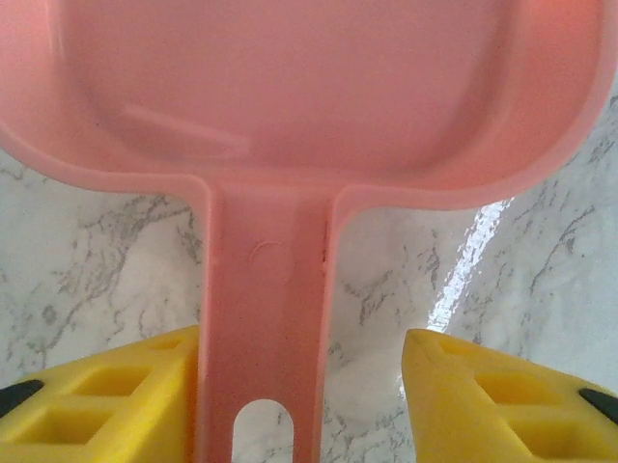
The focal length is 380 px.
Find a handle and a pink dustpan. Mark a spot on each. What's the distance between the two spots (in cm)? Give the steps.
Handle: pixel (265, 313), depth ≈ 6.9 cm
Pink dustpan: pixel (291, 116), depth ≈ 9.7 cm
Gap in the image plane ≈ 4.5 cm
Depth gap = 9.7 - 6.9 = 2.8 cm
Straight-line distance = √(gap in the image plane² + depth gap²) = √(4.5² + 2.8²) = 5.3 cm
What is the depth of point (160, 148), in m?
0.095
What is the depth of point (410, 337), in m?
0.085
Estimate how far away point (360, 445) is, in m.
0.117
